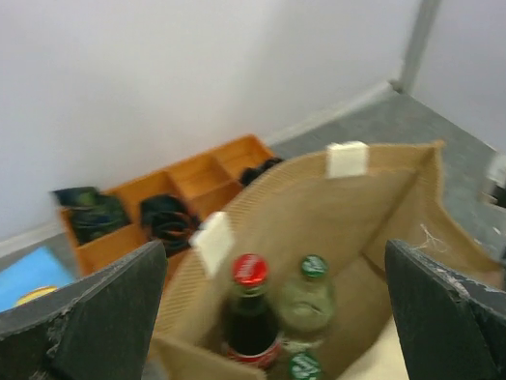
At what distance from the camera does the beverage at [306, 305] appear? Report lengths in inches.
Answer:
about 15.2 inches
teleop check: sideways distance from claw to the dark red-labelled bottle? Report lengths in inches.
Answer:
left by 0.8 inches
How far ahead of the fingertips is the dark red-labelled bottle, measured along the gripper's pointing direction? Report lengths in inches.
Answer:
about 1.1 inches
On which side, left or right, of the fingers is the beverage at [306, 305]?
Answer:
right
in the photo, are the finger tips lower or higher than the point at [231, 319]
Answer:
higher
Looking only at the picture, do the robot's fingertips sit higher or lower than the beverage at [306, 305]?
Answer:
higher
